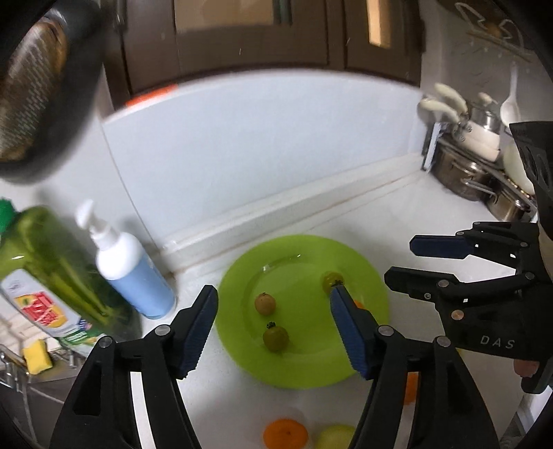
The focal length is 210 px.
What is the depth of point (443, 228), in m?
0.345
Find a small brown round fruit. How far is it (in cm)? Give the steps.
Position in the image: (265, 304)
Edge pixels: (255, 299), (274, 309)
Apparent span = √((274 − 255)² + (309 − 299)²) = 21 px
Actual span ≈ 2.6 cm
Depth = focal length × actual span / apparent span = 210 × 2.6 / 21 = 26.0 cm
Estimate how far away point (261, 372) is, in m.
0.189
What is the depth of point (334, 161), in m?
0.359
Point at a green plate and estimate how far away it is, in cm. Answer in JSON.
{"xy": [289, 267], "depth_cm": 30.3}
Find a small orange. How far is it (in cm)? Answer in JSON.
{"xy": [411, 385], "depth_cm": 14.2}
